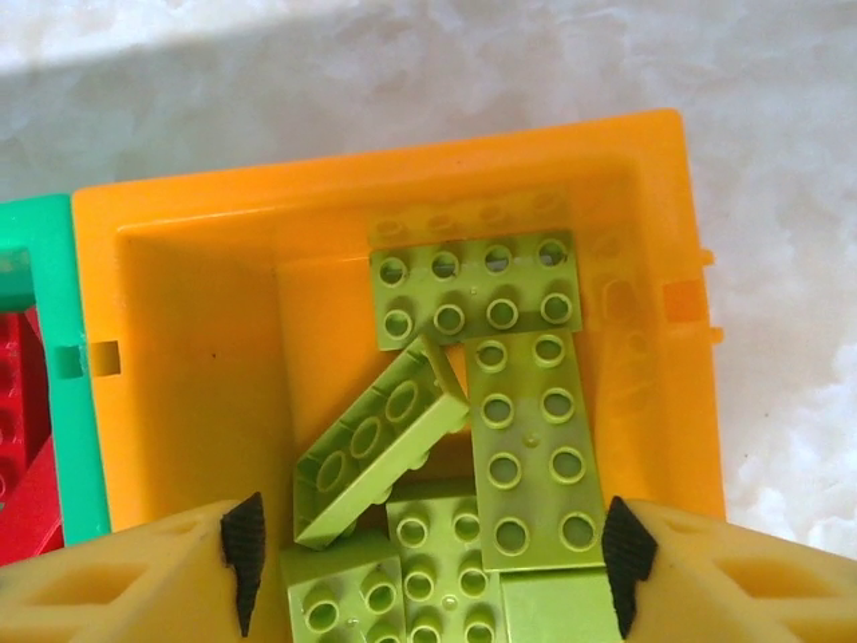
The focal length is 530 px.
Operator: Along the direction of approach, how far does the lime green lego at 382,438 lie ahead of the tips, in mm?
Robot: 51
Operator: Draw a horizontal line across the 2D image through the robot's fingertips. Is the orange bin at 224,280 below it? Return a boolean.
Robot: False
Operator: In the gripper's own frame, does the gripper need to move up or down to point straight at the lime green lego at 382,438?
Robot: down
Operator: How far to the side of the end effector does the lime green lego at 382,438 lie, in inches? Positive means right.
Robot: -0.5
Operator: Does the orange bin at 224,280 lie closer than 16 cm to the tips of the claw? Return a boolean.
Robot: True
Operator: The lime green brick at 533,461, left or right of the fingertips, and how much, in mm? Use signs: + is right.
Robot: 27
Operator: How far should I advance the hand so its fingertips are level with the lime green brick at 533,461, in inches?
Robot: 1.5
